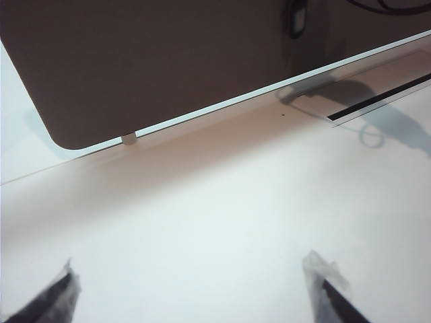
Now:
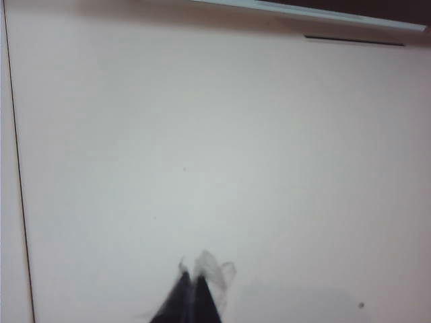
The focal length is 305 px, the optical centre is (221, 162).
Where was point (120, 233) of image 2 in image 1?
out of view
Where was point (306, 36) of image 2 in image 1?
[331, 118]
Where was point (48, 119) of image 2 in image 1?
out of view
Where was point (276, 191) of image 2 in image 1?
out of view
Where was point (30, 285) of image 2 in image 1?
out of view
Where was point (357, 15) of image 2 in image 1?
[383, 44]
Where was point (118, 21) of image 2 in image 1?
[113, 209]
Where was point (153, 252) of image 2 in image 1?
out of view
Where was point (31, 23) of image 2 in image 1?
[21, 267]
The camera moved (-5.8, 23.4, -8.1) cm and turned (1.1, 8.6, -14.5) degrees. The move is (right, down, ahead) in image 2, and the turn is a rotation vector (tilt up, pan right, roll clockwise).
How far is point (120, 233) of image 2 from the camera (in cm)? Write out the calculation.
Match in image 1: out of view, so can't triangulate
Estimated depth ~ 21.2 cm
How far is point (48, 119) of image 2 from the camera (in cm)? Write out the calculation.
Match in image 1: out of view, so can't triangulate
Estimated depth ~ 27.2 cm
